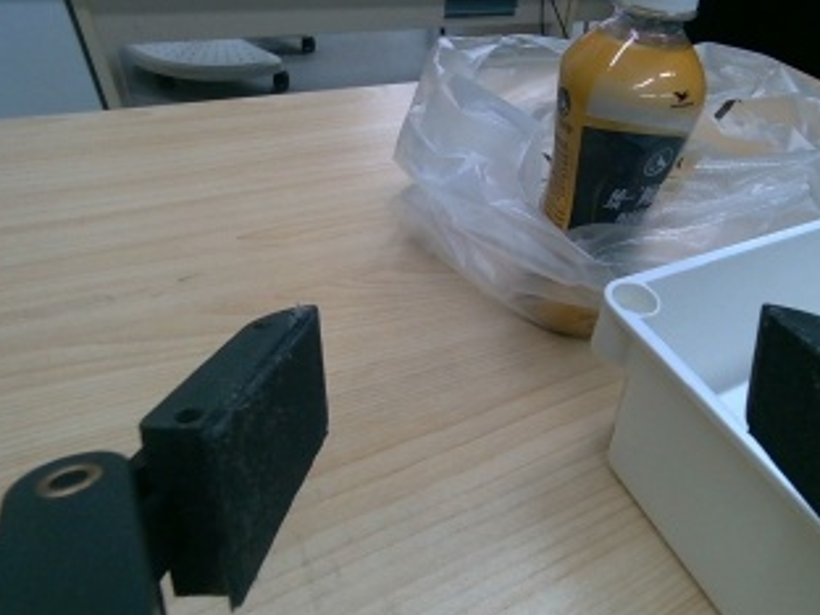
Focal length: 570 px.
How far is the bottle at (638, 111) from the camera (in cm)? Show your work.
True size ≈ 5.2 cm
Edges: (558, 101), (694, 118)
Apparent size = √((694 − 558)² + (118 − 101)²) = 137 px
Distance from the camera = focal length × true size ÷ apparent size = 570 × 5.2 ÷ 137 = 21.6 cm
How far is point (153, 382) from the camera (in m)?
0.24
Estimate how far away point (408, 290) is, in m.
0.30
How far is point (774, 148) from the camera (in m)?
0.39
